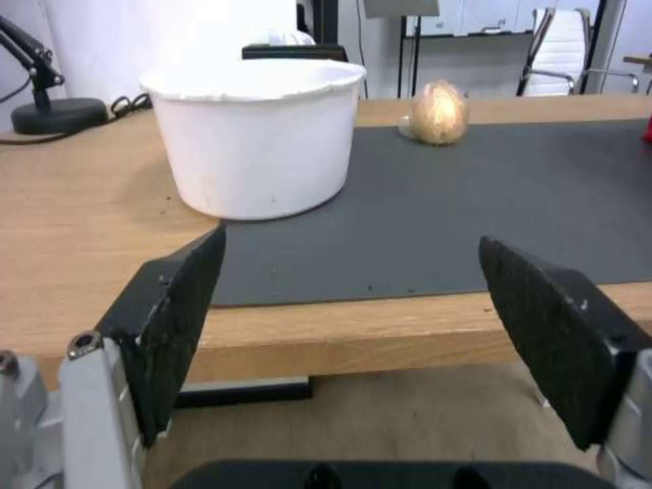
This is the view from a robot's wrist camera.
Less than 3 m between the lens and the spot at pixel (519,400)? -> yes
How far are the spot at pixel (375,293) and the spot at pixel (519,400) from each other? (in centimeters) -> 119 cm
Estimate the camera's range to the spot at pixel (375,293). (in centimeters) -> 24 cm
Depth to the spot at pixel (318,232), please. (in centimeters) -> 31 cm
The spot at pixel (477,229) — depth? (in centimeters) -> 31 cm
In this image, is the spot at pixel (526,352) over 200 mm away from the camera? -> no
